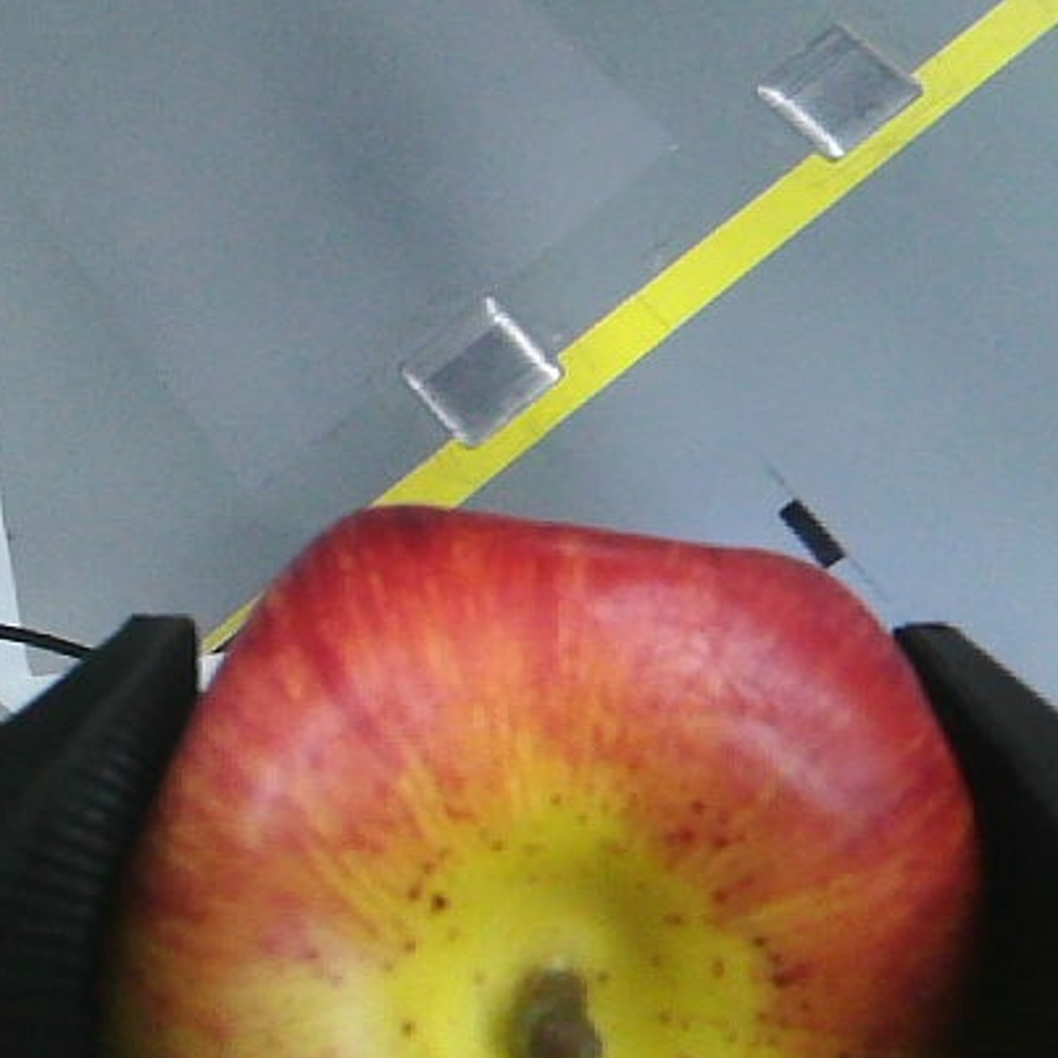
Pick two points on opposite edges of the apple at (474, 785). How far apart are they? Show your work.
Physical span ≈ 6.0 cm
Endpoints: (164, 785), (961, 785)
Span in pixels = 961 - 164 = 797 px
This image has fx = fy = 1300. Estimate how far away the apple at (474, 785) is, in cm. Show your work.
Depth = focal length × physical span / span in pixels = 1300 × 6.0 / 797 = 9.8 cm
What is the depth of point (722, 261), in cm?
130.9
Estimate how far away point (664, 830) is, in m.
0.098
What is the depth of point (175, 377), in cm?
132.1
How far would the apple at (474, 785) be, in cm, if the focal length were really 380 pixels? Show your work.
Depth = focal length × physical span / span in pixels = 380 × 6.0 / 797 = 2.9 cm
